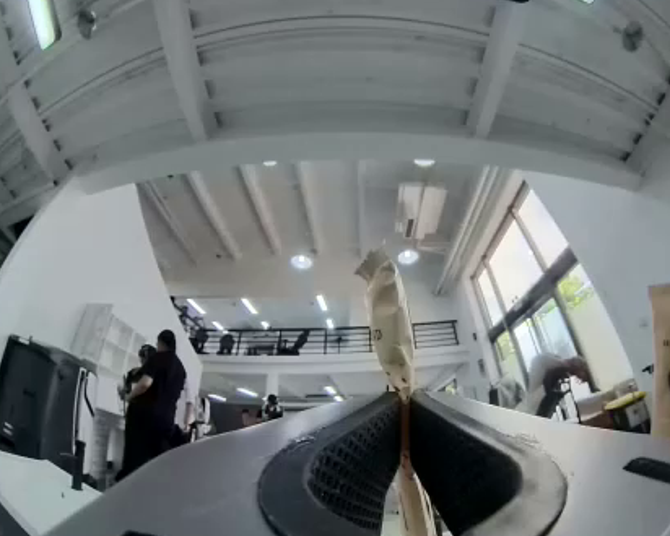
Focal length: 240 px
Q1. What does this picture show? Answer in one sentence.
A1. A gripper with two dark jaws holds a crumpled beige packet upright in a large, white, high-ceilinged room with people in the background.

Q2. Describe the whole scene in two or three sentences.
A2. The wide-angle view looks up into a bright indoor space with white walls, ceiling beams and a railed upper level at the back. In front, two dark gripper jaws pinch a thin, crumpled beige packet. People in dark clothes stand on the left near a large black object, and on the right someone bends over by tall windows.

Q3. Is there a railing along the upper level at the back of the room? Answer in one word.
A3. Yes

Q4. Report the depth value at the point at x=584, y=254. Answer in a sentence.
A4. The depth at the point at x=584, y=254 is 1.97 meters.

